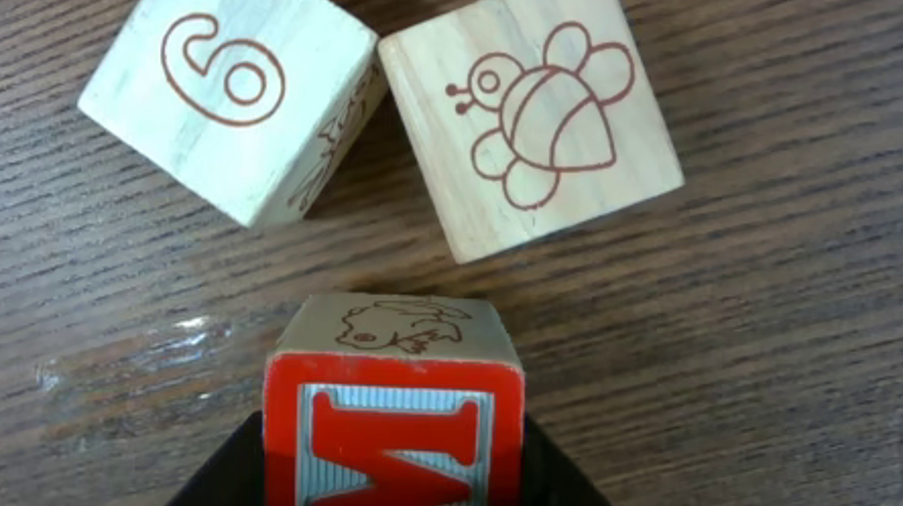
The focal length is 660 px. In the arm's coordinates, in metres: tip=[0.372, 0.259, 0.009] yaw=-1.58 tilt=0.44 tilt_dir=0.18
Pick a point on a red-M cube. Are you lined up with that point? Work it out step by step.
Red-M cube: at (397, 419)
Where the gripper would land: (390, 445)
Offset right in the picture ≈ 0.003 m
Offset up in the picture ≈ 0.009 m
Picture right, in the arm's axes = (cos(yaw), sin(yaw)) = (cos(-1.58), sin(-1.58)) = (-0.009, -1.000)
Picture up, in the arm's axes = (-sin(yaw), cos(yaw)) = (1.000, -0.009)
Move = offset right · picture right + offset up · picture up = 0.003 · (-0.009, -1.000) + 0.009 · (1.000, -0.009) = (0.009, -0.003) m
Target = tip + move = (0.372, 0.259) + (0.009, -0.003) = (0.381, 0.256) m
Distance to move = √(0.009² + (-0.003)²) = 0.009 m
Lined up (within 0.02 m)? 0.009 < 0.02, so yes
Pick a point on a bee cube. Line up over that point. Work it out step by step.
Bee cube: at (531, 108)
Where the gripper would land: (390, 445)
Offset right in the picture ≈ 0.019 m
Offset up in the picture ≈ 0.046 m
Picture right, in the arm's axes = (cos(yaw), sin(yaw)) = (cos(-1.58), sin(-1.58)) = (-0.009, -1.000)
Picture up, in the arm's axes = (-sin(yaw), cos(yaw)) = (1.000, -0.009)
Move = offset right · picture right + offset up · picture up = 0.019 · (-0.009, -1.000) + 0.046 · (1.000, -0.009) = (0.046, -0.019) m
Target = tip + move = (0.372, 0.259) + (0.046, -0.019) = (0.418, 0.240) m
Distance to move = √(0.046² + (-0.019)²) = 0.050 m
Lined up already (within 0.02 m)? 0.050 ≥ 0.02, so no
